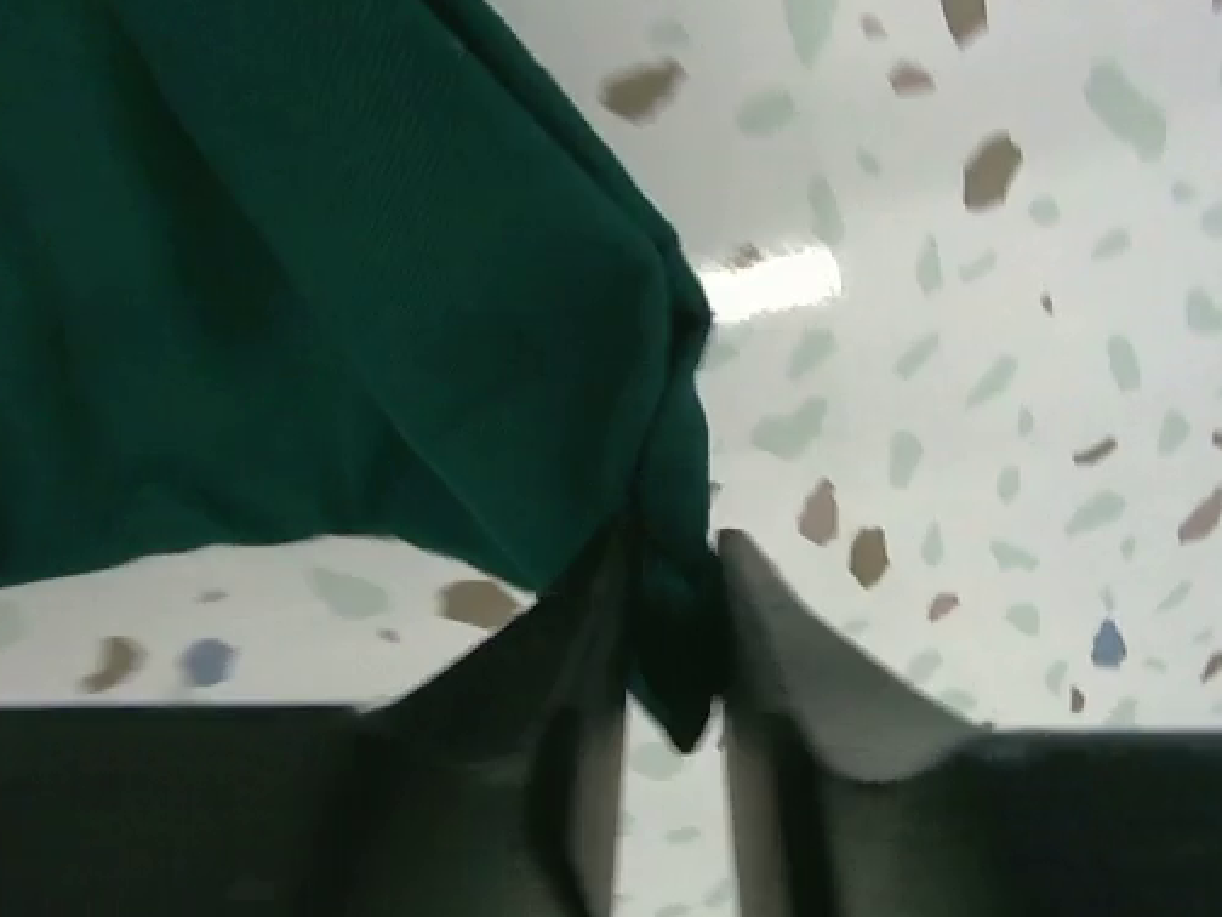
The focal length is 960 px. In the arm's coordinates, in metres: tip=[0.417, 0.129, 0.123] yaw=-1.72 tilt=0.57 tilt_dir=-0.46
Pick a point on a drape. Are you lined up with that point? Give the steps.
Drape: pixel (667, 622)
Going straight down, the gripper lands at: (672, 552)
Offset right in the image ≈ -0.005 m
Offset up in the image ≈ 0.000 m
Image right, in the arm's axes = (cos(yaw), sin(yaw)) = (cos(-1.72), sin(-1.72)) = (-0.149, -0.989)
Image up, in the arm's axes = (-sin(yaw), cos(yaw)) = (0.989, -0.149)
Move = offset right × image right + offset up × image up = -0.005 × (-0.149, -0.989) + 0.000 × (0.989, -0.149) = (0.001, 0.005) m
Target = tip + move = (0.417, 0.129) + (0.001, 0.005) = (0.418, 0.134) m
Length of the move = √(0.001² + 0.005²) = 0.005 m
Lined up (within 0.02 m)? 0.005 < 0.02, so yes
